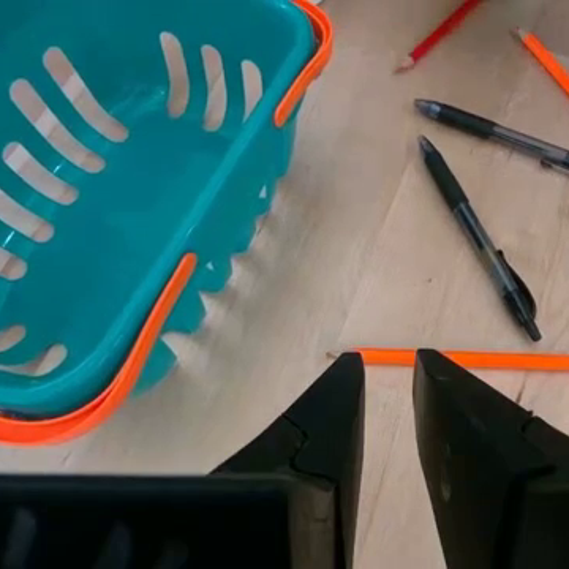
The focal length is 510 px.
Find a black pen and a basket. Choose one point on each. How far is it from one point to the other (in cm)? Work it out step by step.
Black pen: at (512, 290), depth ~ 27.9 cm
Basket: at (46, 199), depth ~ 29.8 cm
Gap across the image ~ 27.1 cm
Depth gap = 29.8 - 27.9 = 1.9 cm
Total distance = sqrt(gap across the image**2 + depth gap**2) = sqrt(27.1**2 + 1.9**2) = 27.2 cm
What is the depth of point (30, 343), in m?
0.270
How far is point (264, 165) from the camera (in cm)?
23.0
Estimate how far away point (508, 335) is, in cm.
27.5
